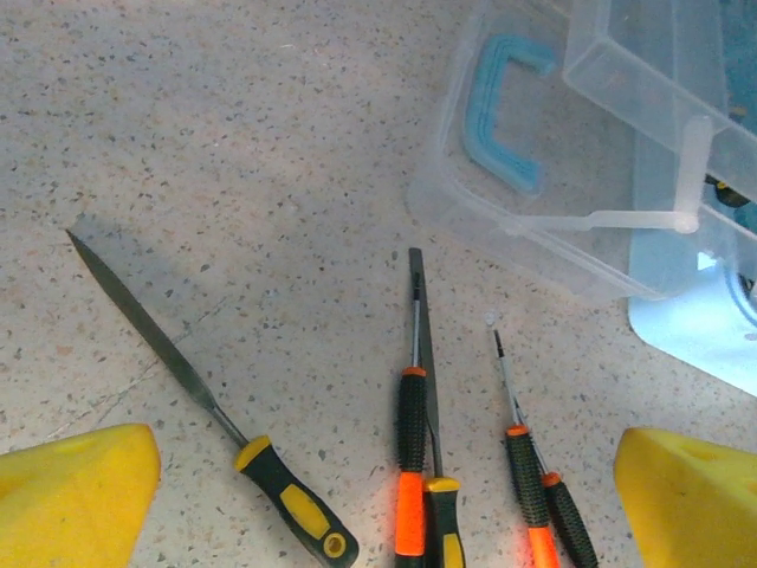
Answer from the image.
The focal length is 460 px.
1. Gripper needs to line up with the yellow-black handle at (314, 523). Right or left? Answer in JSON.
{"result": "left"}
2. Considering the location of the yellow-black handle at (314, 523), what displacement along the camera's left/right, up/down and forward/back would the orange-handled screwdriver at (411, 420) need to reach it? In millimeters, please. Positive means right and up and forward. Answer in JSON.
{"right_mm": -39, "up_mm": -29, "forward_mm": -35}
